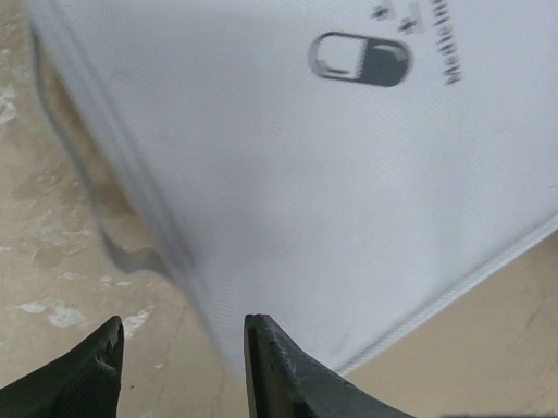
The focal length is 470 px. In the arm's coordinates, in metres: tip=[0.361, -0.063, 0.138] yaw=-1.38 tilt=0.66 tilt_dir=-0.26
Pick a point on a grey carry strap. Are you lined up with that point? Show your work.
Grey carry strap: pixel (141, 260)
Spot straight below the gripper: (132, 238)
Gap right in the picture ~ 0.005 m
Gap up in the picture ~ -0.013 m
Picture right, in the arm's axes = (cos(yaw), sin(yaw)) = (cos(-1.38), sin(-1.38)) = (0.190, -0.982)
Picture up, in the arm's axes = (-sin(yaw), cos(yaw)) = (0.982, 0.190)
Move = gap right * picture right + gap up * picture up = 0.005 * (0.190, -0.982) + (-0.013) * (0.982, 0.190) = (-0.012, -0.007) m
New position = tip + move = (0.361, -0.063) + (-0.012, -0.007) = (0.349, -0.070) m
Length of the move = sqrt((-0.012)**2 + (-0.007)**2) = 0.014 m
Lined up (within 0.02 m)? 0.014 < 0.02, so yes
